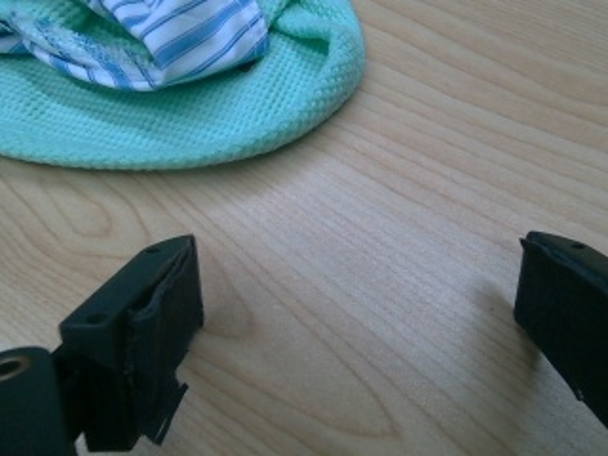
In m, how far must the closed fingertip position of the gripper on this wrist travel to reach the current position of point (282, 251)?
0.020

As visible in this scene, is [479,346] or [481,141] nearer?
[479,346]

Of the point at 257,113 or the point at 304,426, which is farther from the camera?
the point at 257,113

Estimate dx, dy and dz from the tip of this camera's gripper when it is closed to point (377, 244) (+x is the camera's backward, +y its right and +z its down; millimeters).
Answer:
(-1, 6, -2)

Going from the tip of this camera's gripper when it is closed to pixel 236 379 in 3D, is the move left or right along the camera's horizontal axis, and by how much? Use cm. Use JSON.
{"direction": "left", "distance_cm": 3.0}

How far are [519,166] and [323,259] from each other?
68 millimetres

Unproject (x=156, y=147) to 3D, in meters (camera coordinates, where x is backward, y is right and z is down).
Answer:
(-0.126, -0.044, -0.024)

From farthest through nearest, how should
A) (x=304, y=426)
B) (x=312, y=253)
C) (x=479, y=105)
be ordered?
(x=479, y=105) > (x=312, y=253) > (x=304, y=426)

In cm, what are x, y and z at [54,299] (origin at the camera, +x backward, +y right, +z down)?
(-10.8, -6.4, 1.8)

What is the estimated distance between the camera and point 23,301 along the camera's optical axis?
0.109 metres

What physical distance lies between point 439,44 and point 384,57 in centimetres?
2.3

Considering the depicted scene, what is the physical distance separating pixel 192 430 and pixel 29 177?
0.091m

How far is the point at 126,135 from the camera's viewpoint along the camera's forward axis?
0.130 meters

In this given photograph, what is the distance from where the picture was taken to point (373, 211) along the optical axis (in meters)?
0.117

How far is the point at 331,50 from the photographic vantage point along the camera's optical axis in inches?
5.11

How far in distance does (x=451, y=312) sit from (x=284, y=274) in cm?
4.4

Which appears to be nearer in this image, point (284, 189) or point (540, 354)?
point (540, 354)

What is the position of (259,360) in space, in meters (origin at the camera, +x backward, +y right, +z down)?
(-0.099, -0.010, 0.031)

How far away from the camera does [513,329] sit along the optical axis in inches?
3.93

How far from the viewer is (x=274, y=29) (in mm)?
147

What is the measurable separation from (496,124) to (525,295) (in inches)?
2.75

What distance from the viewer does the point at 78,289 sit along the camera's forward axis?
109mm

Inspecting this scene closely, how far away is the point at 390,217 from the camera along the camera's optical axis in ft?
0.381

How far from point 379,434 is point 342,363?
1.7 centimetres

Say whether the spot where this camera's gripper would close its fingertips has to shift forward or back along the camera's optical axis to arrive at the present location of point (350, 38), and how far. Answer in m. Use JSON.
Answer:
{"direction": "forward", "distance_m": 0.022}

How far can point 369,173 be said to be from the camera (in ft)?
0.407

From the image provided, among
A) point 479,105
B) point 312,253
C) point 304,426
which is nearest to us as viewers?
point 304,426
